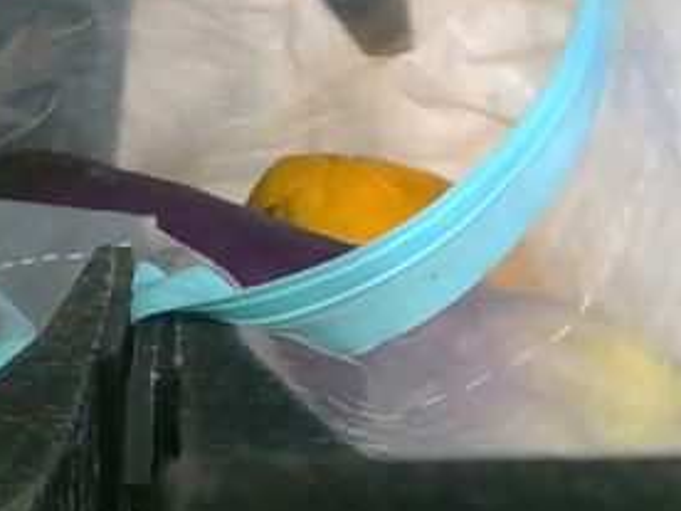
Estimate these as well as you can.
So how far away from us is point (198, 445) in this picture, in mm?
81 millimetres.
What's the z-distance of point (339, 485) from the camera, in mm?
35 millimetres.
what depth is point (494, 504) at
(in mm)
35 millimetres.
I'd like the distance from the camera to point (275, 428). (in mm)
86 millimetres.
